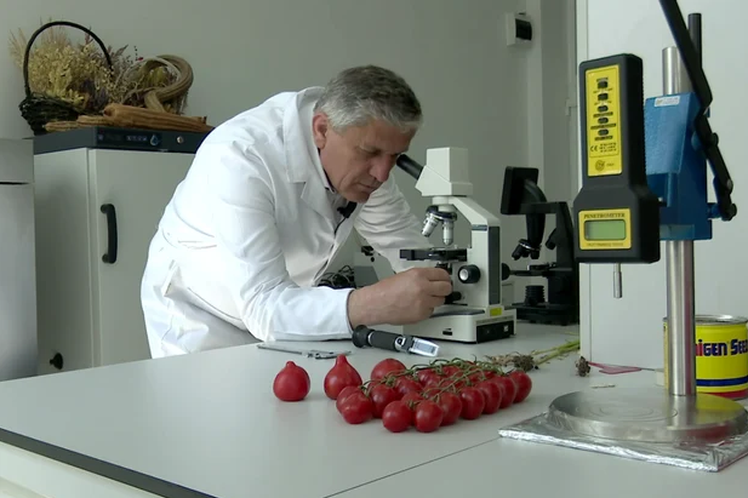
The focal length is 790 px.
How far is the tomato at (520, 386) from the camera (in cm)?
100.5
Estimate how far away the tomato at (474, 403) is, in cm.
92.5
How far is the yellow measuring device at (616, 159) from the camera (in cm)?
72.6
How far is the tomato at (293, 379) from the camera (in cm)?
103.5
